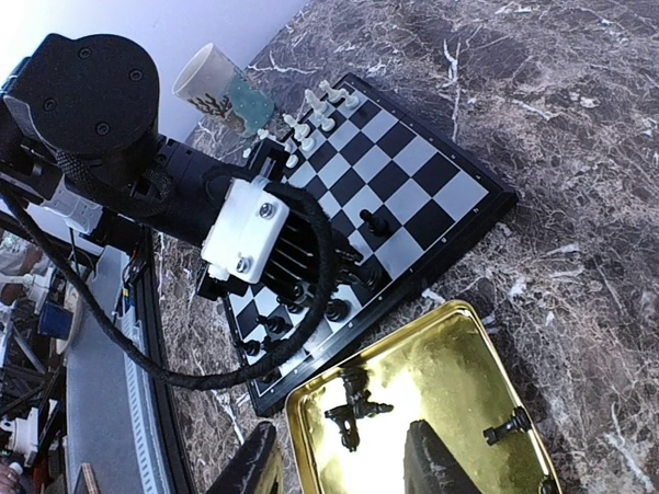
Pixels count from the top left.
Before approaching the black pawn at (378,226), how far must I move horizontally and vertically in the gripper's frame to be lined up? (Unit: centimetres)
Right: 2.9 cm and down: 2.5 cm.
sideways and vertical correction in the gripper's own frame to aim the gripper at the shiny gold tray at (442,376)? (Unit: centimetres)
Right: 6.8 cm and down: 9.3 cm.
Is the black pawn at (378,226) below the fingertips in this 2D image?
No.
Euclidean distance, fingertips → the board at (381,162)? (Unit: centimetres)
Roughly 27.4 cm.
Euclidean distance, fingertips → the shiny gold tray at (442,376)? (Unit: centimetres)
Roughly 16.4 cm.
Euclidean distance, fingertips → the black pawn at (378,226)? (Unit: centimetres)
Roughly 21.7 cm.
